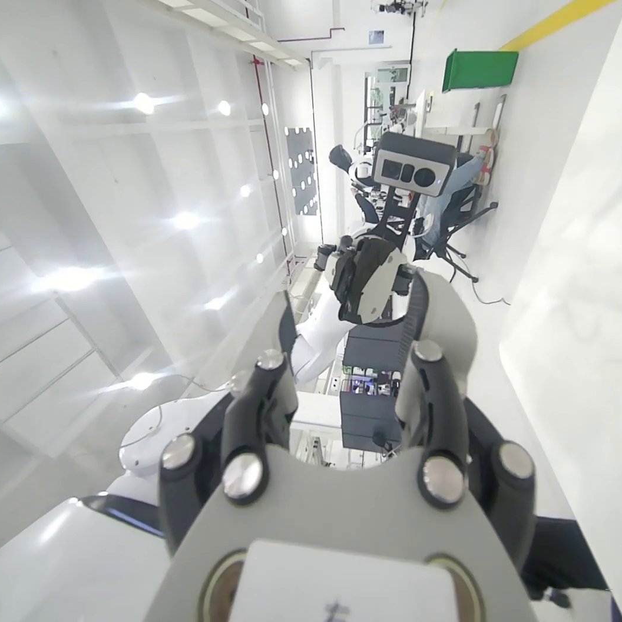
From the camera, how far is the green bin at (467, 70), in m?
1.90 meters
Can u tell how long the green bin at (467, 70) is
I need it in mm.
485 millimeters
